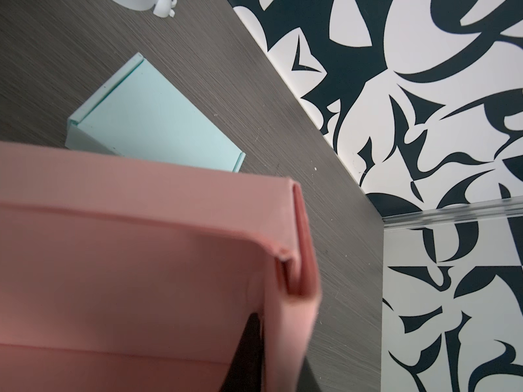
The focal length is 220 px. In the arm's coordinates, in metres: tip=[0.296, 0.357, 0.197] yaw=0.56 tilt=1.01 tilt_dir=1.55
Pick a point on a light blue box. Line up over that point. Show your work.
Light blue box: pixel (137, 119)
Where the gripper would land: (149, 296)
Error right in the picture ~ -0.047 m
Error up in the picture ~ 0.155 m
Picture right, in the arm's axes = (cos(yaw), sin(yaw)) = (cos(0.56), sin(0.56)) = (0.847, 0.531)
Picture up, in the arm's axes = (-sin(yaw), cos(yaw)) = (-0.531, 0.847)
Move = error right * picture right + error up * picture up = -0.047 * (0.847, 0.531) + 0.155 * (-0.531, 0.847) = (-0.122, 0.106) m
Target = tip + move = (0.296, 0.357) + (-0.122, 0.106) = (0.174, 0.463) m
Length of the move = sqrt((-0.122)**2 + 0.106**2) = 0.162 m
Lined up before moving (within 0.02 m)? 0.162 >= 0.02, so no
